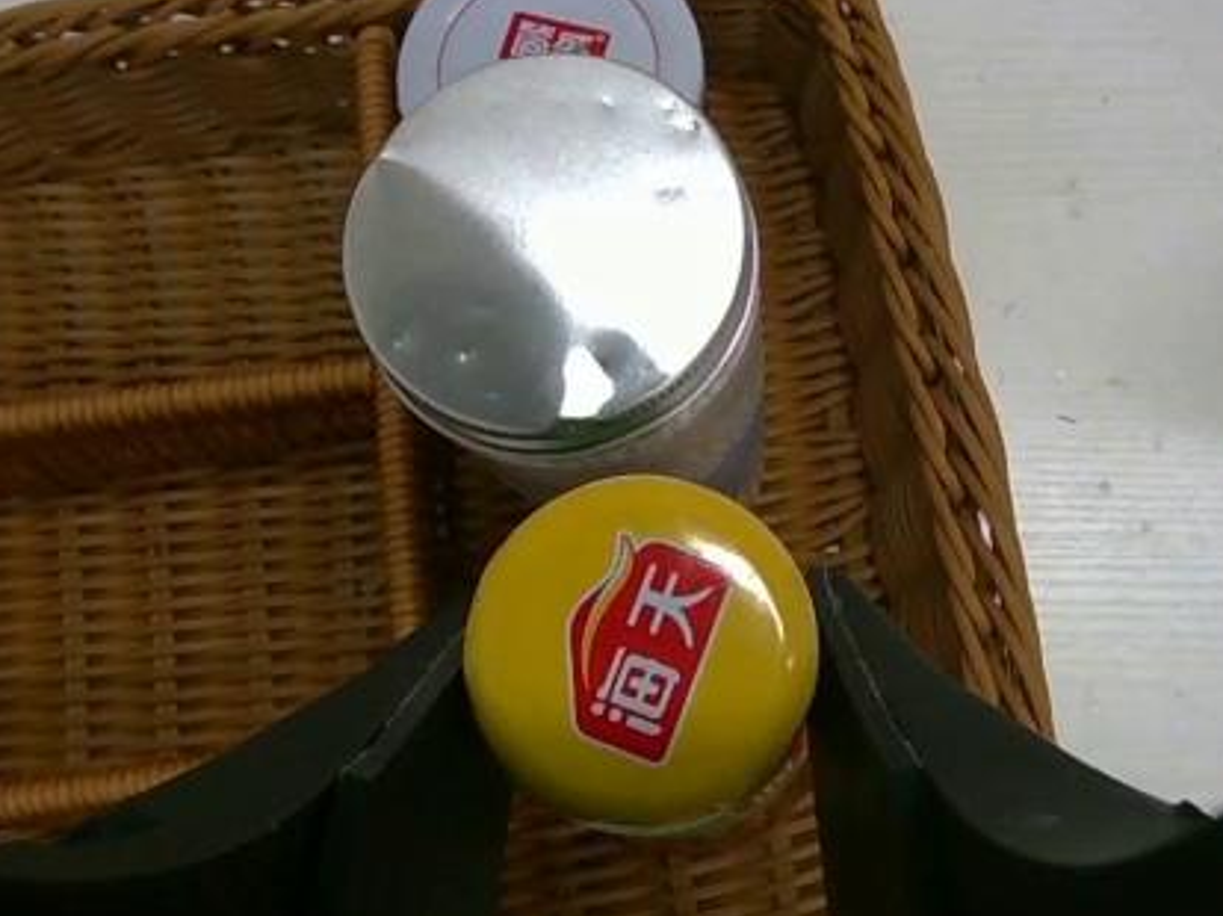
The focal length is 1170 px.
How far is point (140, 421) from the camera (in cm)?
26.5
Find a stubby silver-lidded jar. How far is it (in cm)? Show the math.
Pixel: (550, 237)
Opposite edges: (347, 280), (757, 274)
Size in the image = √((757 - 347)² + (280 - 274)²) = 410 px
True size ≈ 5.7 cm
Distance from the camera = focal length · true size / size in the image = 1170 · 5.7 / 410 = 16.3 cm
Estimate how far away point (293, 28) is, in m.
0.285
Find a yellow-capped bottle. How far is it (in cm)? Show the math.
Pixel: (642, 621)
Opposite edges: (599, 827), (682, 482)
Size in the image = √((682 - 599)² + (827 - 482)²) = 355 px
True size ≈ 3.3 cm
Distance from the camera = focal length · true size / size in the image = 1170 · 3.3 / 355 = 10.9 cm
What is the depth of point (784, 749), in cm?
11.0
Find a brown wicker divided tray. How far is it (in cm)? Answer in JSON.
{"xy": [96, 497], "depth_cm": 30.6}
